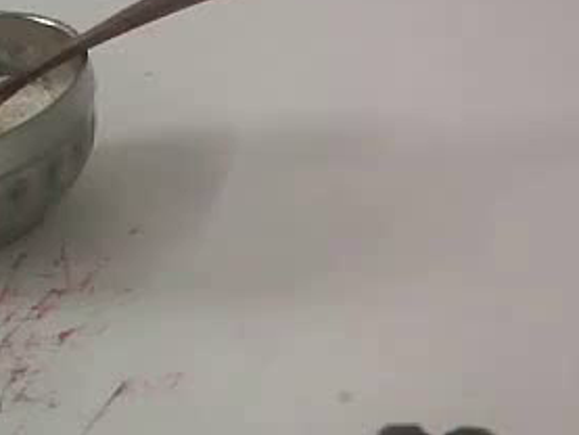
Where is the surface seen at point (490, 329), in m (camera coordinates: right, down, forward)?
(0.075, 0.042, 0.379)

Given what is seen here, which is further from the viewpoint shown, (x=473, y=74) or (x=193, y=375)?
(x=473, y=74)

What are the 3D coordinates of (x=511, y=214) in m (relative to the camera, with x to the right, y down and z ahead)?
(0.096, -0.001, 0.439)

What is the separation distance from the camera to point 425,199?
18.18 inches

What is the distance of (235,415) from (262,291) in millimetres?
71

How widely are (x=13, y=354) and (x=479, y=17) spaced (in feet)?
1.104

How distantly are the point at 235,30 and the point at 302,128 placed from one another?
132 millimetres

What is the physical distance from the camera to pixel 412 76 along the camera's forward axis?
1.834 ft

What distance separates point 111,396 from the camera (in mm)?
380

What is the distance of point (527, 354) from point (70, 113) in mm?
211

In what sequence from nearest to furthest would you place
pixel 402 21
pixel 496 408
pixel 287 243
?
pixel 496 408, pixel 287 243, pixel 402 21

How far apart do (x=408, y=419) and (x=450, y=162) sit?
0.170 metres

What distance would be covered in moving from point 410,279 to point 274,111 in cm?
16.5

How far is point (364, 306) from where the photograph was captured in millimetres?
403

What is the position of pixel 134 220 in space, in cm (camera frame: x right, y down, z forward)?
(-6.9, 0.1, 47.8)

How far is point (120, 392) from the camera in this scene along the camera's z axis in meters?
0.382

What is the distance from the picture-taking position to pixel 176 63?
1.983 ft

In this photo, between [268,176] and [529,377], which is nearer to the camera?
[529,377]

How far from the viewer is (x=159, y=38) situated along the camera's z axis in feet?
2.078

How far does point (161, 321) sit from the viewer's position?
41.3 centimetres

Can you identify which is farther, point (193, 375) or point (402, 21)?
point (402, 21)

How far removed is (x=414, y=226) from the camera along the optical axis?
0.445 m

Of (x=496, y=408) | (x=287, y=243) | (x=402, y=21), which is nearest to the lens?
(x=496, y=408)
